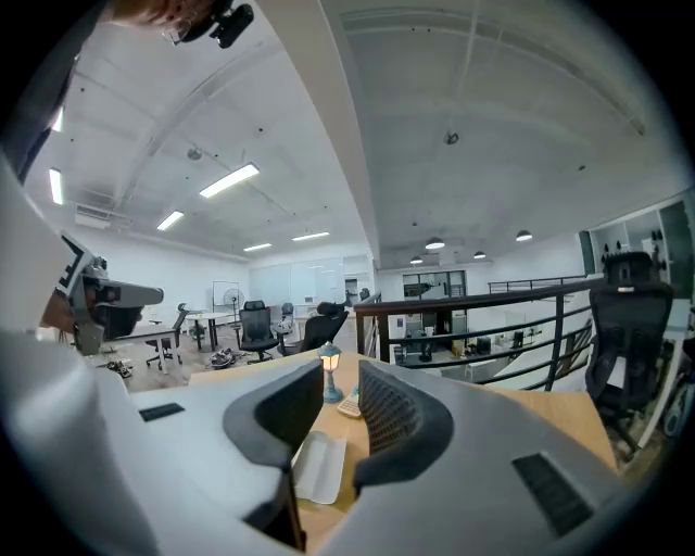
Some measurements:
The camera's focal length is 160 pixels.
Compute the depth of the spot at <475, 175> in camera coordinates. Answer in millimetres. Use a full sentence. Measured from the camera, the spot at <475, 175> is 2785 mm away.
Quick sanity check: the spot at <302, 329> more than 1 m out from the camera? yes
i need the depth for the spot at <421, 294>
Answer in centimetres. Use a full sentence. The depth of the spot at <421, 294> is 643.5 cm.
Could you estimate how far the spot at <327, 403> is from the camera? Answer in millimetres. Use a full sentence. From the viewpoint of this photo, the spot at <327, 403> is 433 mm away.
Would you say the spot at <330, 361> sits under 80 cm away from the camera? yes
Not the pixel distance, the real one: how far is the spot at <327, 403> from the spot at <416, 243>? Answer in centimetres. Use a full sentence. Taking depth into account, the spot at <327, 403> and the spot at <416, 243> are 706.9 cm apart.
